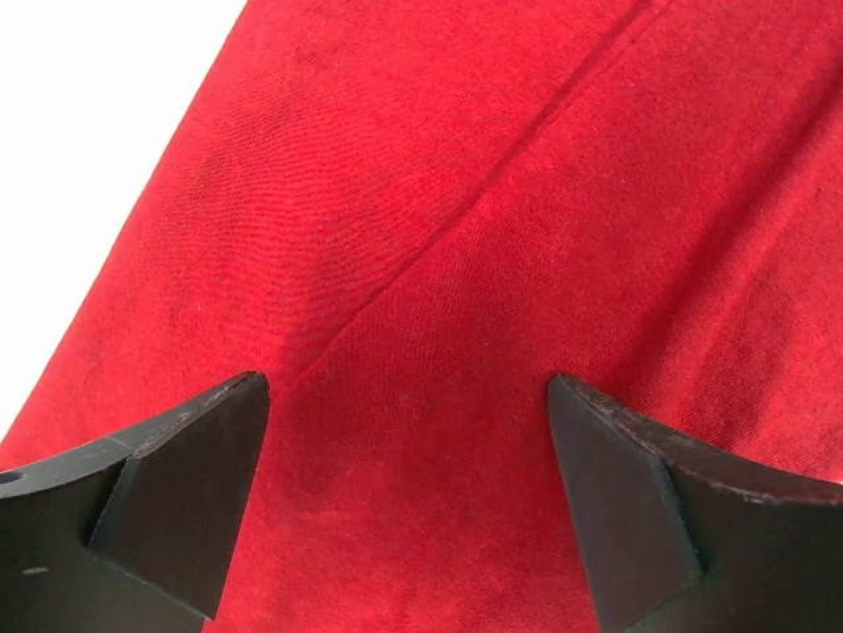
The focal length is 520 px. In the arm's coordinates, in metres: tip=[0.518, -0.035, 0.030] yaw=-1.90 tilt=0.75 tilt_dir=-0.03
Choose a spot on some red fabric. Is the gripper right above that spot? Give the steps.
Red fabric: at (414, 210)
Where the gripper would land: (408, 376)
Offset right in the picture ≈ 0.003 m
Offset up in the picture ≈ 0.047 m
Picture right, in the arm's axes = (cos(yaw), sin(yaw)) = (cos(-1.90), sin(-1.90)) = (-0.323, -0.946)
Picture up, in the arm's axes = (-sin(yaw), cos(yaw)) = (0.946, -0.323)
Move = offset right × picture right + offset up × picture up = 0.003 × (-0.323, -0.946) + 0.047 × (0.946, -0.323) = (0.043, -0.018) m
New position = tip + move = (0.518, -0.035) + (0.043, -0.018) = (0.561, -0.053) m
Distance to move = √(0.043² + (-0.018)²) = 0.047 m
Lined up (within 0.02 m)? 0.047 ≥ 0.02, so no
